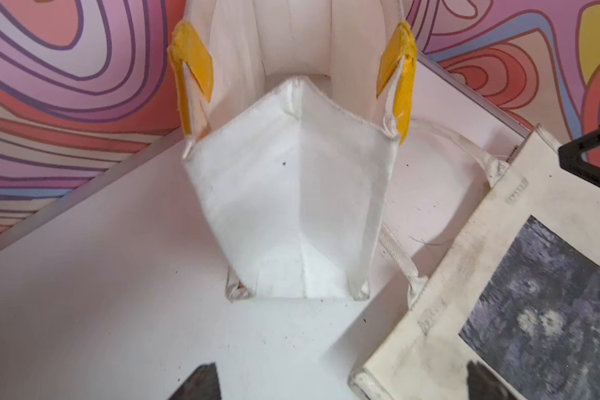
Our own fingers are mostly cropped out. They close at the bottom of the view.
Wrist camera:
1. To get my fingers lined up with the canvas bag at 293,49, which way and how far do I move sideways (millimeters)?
left: 62 millimeters
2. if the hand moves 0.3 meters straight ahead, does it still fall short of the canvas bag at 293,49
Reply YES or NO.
YES
